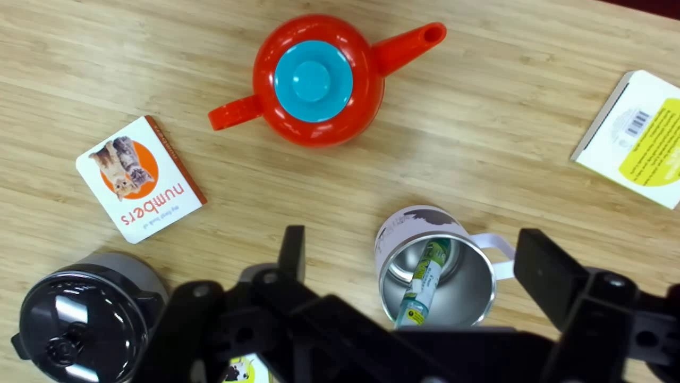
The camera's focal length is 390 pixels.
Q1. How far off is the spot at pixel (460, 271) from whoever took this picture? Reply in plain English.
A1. About 0.358 meters from the camera.

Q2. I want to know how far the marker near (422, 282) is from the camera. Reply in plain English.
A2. The marker near (422, 282) sits about 0.313 meters away.

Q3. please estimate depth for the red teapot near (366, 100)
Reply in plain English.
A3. Looks like 0.292 meters.

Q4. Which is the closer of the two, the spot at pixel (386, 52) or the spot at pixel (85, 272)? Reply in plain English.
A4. The spot at pixel (386, 52), it seems.

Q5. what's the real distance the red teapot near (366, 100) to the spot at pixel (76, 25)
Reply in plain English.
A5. Around 0.288 meters.

